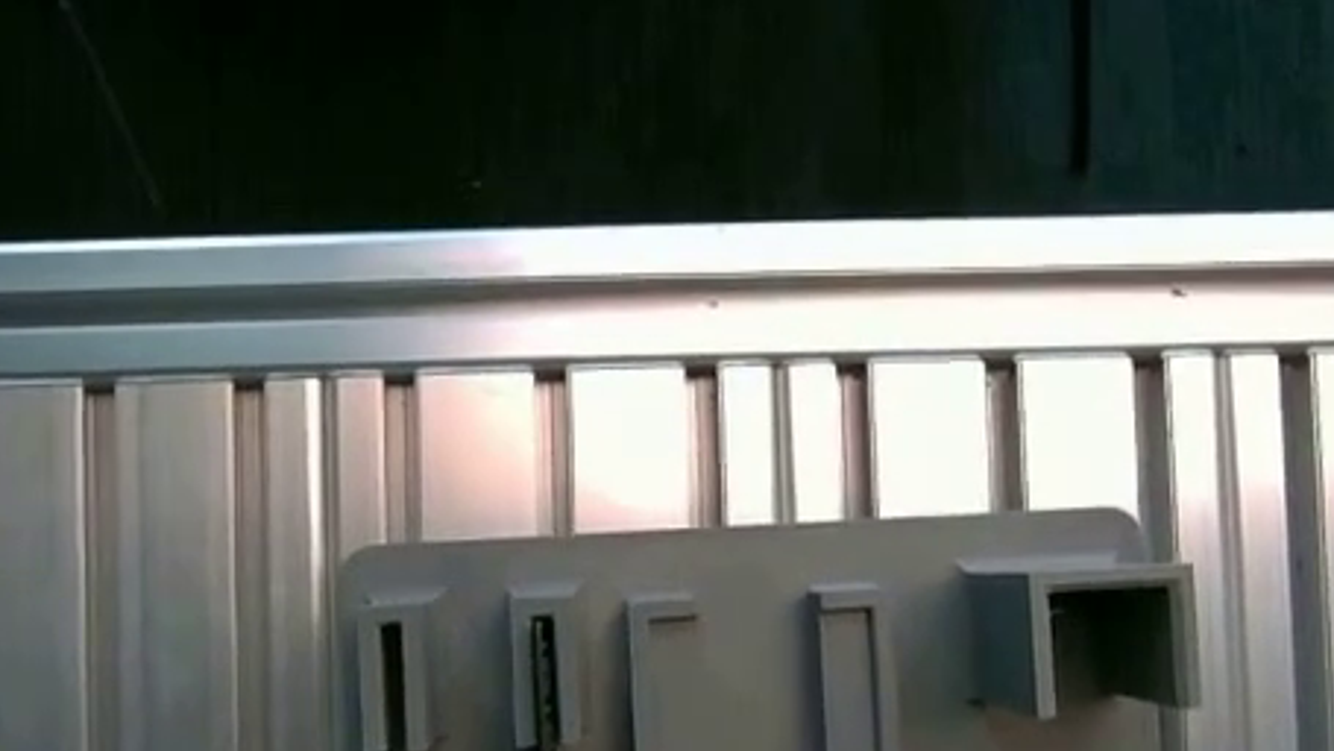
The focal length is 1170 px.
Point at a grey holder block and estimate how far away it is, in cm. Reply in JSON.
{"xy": [1033, 629], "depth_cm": 26.0}
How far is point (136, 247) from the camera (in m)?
0.306
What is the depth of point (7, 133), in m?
1.118
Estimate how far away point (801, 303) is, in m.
0.309
